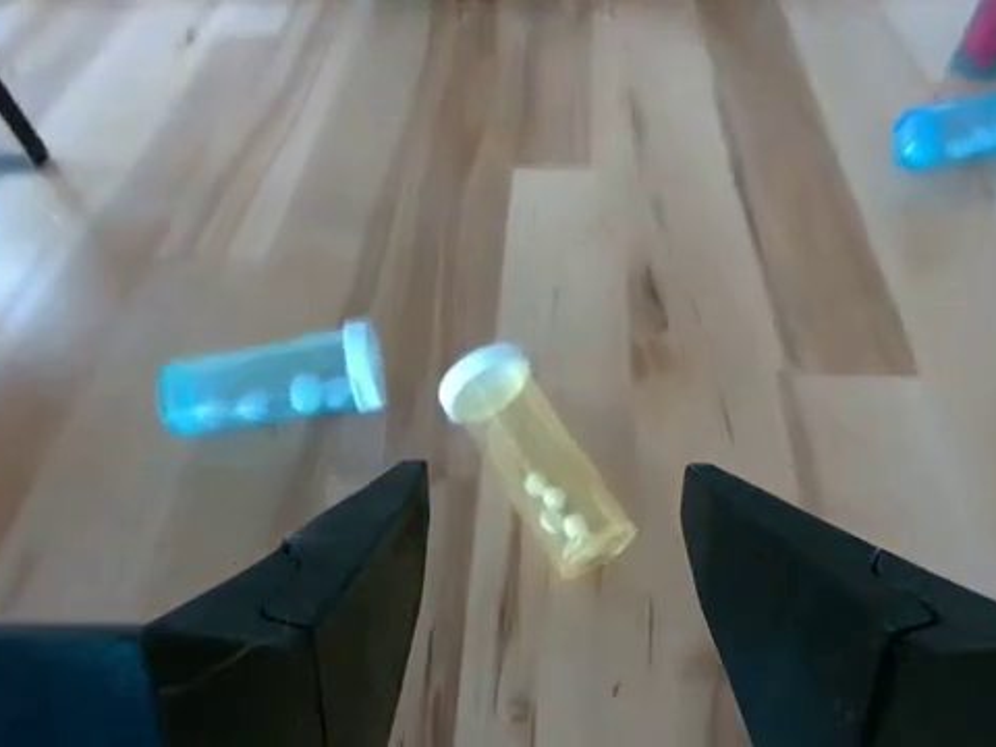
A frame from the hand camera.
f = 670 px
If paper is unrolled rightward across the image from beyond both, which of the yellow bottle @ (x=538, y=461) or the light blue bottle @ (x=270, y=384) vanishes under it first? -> the light blue bottle
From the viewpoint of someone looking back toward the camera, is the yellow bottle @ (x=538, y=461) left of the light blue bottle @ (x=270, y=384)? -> yes
